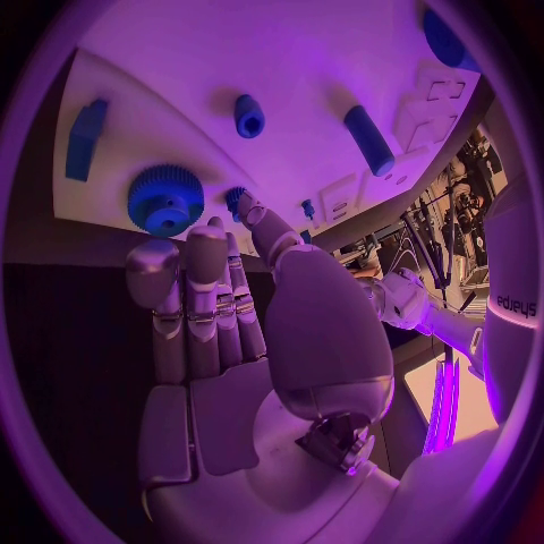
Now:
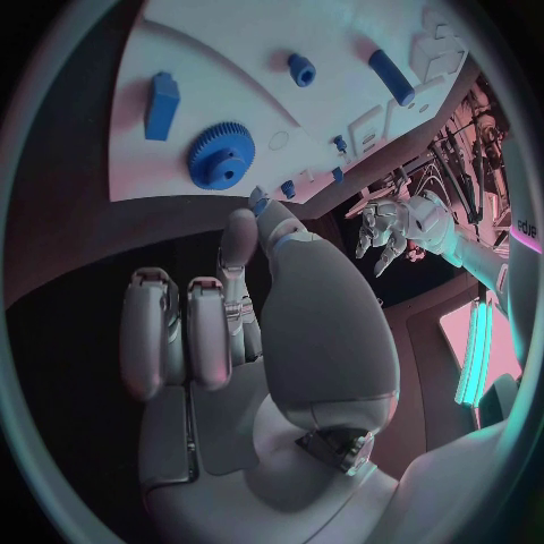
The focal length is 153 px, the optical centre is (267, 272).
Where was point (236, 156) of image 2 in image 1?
[176, 206]
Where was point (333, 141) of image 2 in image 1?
[301, 204]
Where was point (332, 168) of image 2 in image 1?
[300, 230]
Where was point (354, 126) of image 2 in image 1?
[324, 192]
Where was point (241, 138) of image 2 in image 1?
[186, 186]
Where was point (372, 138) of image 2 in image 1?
[343, 207]
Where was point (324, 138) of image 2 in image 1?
[291, 201]
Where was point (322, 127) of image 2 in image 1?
[287, 188]
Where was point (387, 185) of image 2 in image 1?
[357, 248]
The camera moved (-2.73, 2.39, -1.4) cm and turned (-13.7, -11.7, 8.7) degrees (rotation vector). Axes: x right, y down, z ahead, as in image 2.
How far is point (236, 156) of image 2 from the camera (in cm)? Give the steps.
Match in image 1: (176, 206)
Lens distortion: too large to triangulate
Depth ≈ 10.8 cm
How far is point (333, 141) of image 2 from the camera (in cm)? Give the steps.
Match in image 1: (301, 204)
Lens distortion: too large to triangulate
Depth ≈ 17.1 cm
